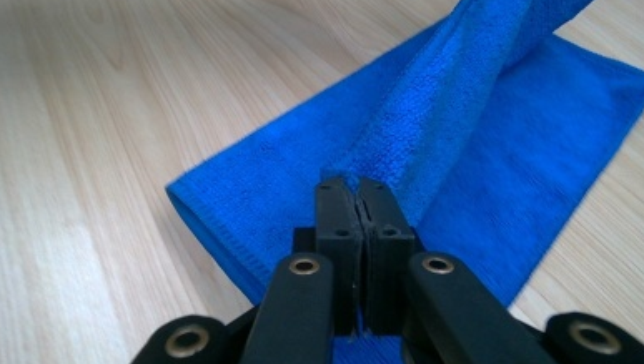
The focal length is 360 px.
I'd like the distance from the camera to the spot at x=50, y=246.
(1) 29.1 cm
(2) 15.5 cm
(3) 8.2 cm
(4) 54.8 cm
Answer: 2
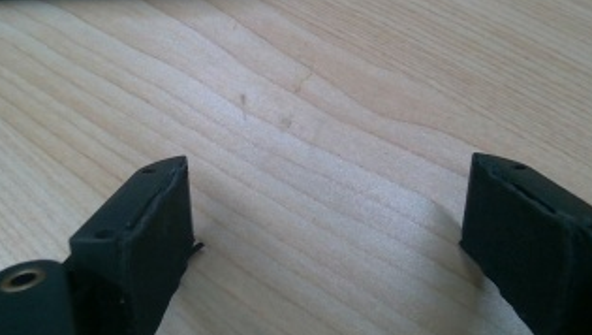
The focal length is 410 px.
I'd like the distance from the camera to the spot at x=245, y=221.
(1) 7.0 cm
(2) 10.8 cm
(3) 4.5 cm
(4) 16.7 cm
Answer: 2
